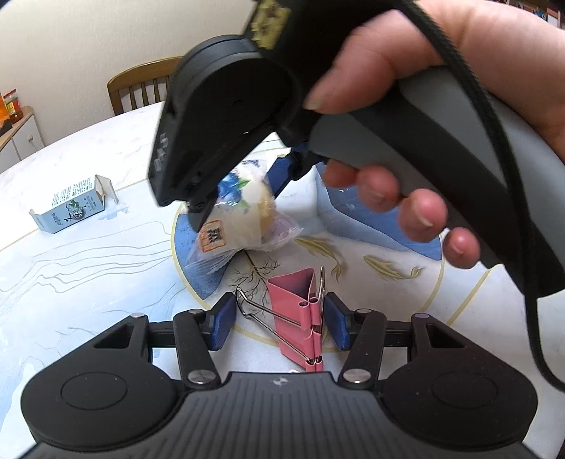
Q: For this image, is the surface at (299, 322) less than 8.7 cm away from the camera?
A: no
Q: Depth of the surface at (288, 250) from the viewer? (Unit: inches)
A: Around 8.0 in.
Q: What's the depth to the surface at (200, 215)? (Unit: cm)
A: That's 16.2 cm.
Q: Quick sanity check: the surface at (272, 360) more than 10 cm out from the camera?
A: yes
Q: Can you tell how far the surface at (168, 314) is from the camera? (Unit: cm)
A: It's roughly 16.0 cm from the lens.
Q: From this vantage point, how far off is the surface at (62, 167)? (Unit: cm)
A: It's roughly 30.0 cm from the lens.
